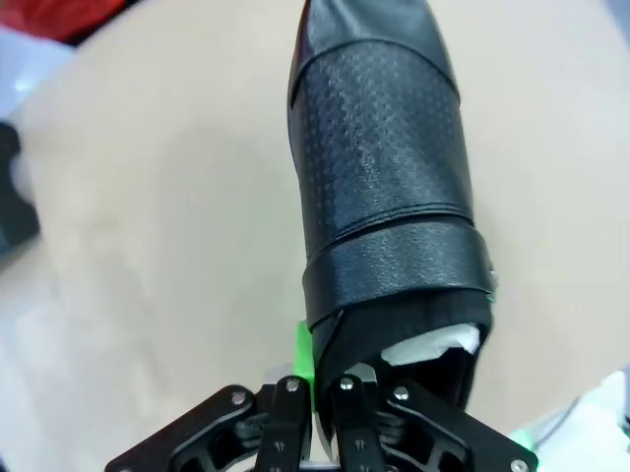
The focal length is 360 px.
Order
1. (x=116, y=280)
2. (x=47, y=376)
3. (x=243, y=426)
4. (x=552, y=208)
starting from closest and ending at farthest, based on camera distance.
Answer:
1. (x=243, y=426)
2. (x=552, y=208)
3. (x=116, y=280)
4. (x=47, y=376)

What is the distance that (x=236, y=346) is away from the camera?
1.066 feet

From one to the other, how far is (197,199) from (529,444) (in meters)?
0.57

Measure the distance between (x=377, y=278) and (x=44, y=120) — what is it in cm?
45.6

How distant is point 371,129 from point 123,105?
1.055 ft

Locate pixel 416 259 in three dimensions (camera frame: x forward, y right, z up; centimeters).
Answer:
(10.3, 3.0, -0.5)

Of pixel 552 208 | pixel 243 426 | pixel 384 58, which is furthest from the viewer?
pixel 552 208

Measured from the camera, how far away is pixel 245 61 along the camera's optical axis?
302 millimetres

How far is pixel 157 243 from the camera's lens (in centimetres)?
32.7

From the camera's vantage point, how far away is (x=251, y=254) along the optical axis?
316mm

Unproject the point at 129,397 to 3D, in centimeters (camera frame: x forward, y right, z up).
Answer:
(34.8, -21.6, -18.0)

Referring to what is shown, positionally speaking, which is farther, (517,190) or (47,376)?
(47,376)

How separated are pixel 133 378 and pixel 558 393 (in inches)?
18.25

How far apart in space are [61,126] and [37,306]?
0.23 meters

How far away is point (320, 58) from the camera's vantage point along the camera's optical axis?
0.12 meters

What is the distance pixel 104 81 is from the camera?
1.051 ft

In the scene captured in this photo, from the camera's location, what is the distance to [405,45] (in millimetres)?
118

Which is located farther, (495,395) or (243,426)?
(495,395)

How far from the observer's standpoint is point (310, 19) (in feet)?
0.41

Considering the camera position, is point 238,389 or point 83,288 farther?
point 83,288

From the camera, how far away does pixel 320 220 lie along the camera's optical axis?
0.12 meters

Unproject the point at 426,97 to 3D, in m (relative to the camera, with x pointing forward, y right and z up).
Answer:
(0.117, 0.040, 0.052)

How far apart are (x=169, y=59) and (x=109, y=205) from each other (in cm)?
16.4
